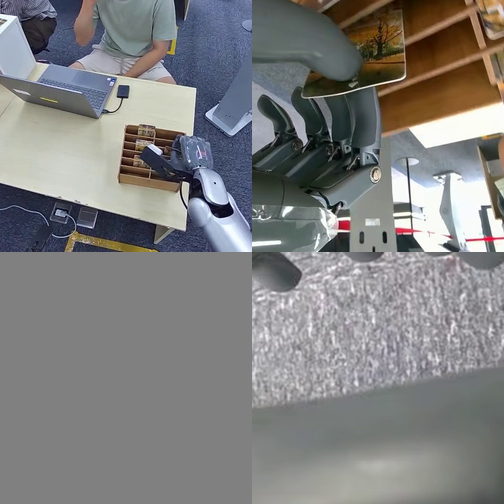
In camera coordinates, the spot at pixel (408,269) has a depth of 533mm.
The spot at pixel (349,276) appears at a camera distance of 554mm.
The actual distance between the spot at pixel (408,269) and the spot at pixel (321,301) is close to 95mm.
